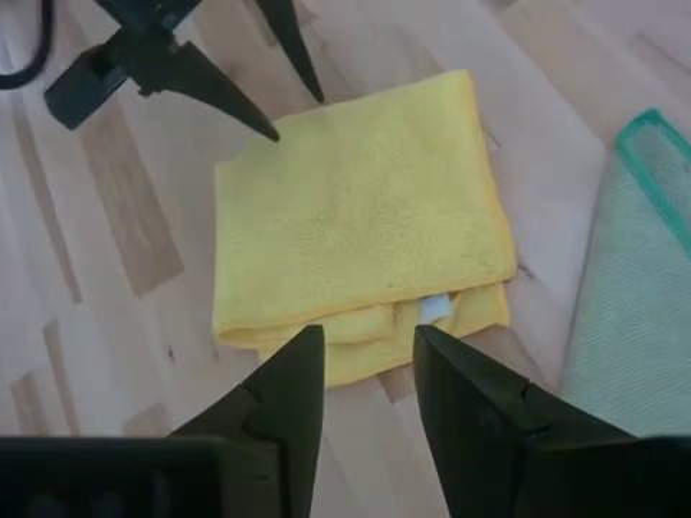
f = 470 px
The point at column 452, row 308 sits 26cm from the camera.
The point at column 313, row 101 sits 33cm from the camera.
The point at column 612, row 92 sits 27cm from the camera.
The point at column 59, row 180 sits 38cm from the camera.
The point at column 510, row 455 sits 6cm from the camera.
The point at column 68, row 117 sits 22cm from the camera.
